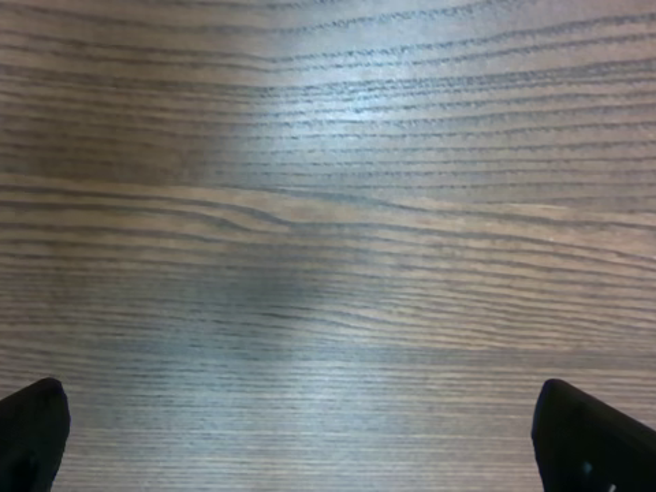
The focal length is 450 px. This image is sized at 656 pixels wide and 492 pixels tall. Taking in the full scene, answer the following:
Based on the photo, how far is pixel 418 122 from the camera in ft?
0.618

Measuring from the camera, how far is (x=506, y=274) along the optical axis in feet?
0.713

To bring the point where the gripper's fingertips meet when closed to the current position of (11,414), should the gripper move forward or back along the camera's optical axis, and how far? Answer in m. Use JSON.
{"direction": "back", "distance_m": 0.021}

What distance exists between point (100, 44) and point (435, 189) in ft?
0.480

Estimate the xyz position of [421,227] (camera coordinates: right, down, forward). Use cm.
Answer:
(4.1, -0.8, 20.3)

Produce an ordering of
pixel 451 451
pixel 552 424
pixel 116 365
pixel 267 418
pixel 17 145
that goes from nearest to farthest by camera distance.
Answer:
1. pixel 552 424
2. pixel 17 145
3. pixel 116 365
4. pixel 267 418
5. pixel 451 451

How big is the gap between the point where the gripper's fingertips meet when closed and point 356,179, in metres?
0.116

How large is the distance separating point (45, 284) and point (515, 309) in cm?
21.8

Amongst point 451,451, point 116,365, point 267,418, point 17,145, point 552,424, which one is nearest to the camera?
point 552,424

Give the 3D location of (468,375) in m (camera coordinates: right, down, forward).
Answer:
(0.071, 0.066, 0.232)

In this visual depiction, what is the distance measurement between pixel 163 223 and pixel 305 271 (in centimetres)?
6.5

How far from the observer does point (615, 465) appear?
7.2 cm

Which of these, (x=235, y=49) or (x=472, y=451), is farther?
(x=472, y=451)

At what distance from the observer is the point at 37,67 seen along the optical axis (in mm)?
157

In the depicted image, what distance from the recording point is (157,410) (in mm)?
208

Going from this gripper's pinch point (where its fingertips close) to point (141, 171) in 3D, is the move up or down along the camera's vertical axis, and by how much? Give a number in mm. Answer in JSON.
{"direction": "up", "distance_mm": 64}

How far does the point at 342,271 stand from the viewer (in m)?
0.203

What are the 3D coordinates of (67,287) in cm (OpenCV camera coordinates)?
(-11.3, 1.8, 18.3)

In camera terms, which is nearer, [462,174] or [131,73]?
[131,73]

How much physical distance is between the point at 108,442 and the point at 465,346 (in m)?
0.183

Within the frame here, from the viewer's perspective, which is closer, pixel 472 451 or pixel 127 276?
pixel 127 276

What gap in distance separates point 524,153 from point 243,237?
5.02 inches

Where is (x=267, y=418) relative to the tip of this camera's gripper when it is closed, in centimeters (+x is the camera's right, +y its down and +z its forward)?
(-2.2, 5.3, 12.5)

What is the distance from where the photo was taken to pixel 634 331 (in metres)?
0.241

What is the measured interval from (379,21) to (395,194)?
0.069 metres

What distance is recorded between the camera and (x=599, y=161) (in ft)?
0.682

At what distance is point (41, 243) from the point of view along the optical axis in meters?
0.176
